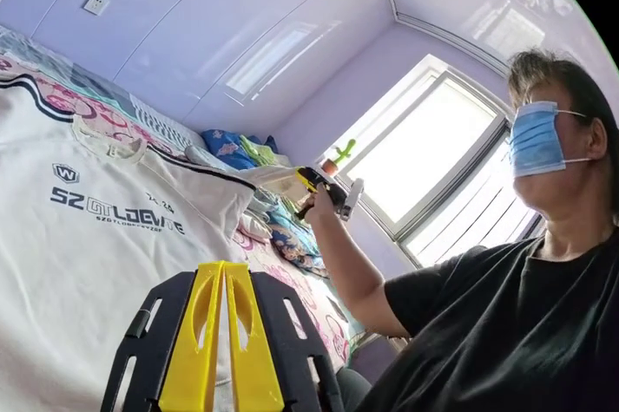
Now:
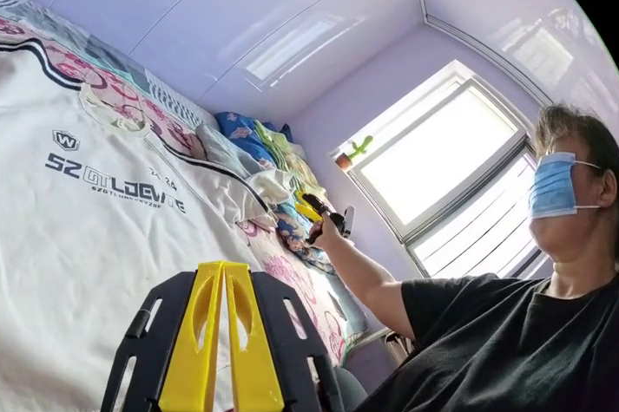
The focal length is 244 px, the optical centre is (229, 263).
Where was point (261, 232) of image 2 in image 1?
[257, 245]
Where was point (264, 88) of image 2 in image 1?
[246, 102]
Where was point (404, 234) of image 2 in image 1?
[395, 232]
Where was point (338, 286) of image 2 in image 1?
[336, 291]
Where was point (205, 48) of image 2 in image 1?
[186, 68]
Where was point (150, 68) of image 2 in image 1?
[134, 93]
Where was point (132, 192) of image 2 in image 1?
[133, 219]
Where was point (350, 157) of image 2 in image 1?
[335, 162]
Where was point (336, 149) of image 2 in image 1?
[321, 156]
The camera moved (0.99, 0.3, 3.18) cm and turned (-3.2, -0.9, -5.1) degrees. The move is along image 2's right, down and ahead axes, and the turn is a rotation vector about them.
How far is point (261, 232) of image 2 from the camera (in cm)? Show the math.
Match in image 1: (257, 245)
Lens distortion: small
Corrected for the turn = (257, 245) rotated by (3.2, 0.9, 5.1) degrees = (263, 234)
Shift in x = 263 − 261 = 2 px, too small to triangulate
Depth ≈ 106.1 cm
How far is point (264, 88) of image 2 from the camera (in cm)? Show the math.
Match in image 1: (246, 102)
Lens distortion: too large to triangulate
Depth ≈ 180.8 cm
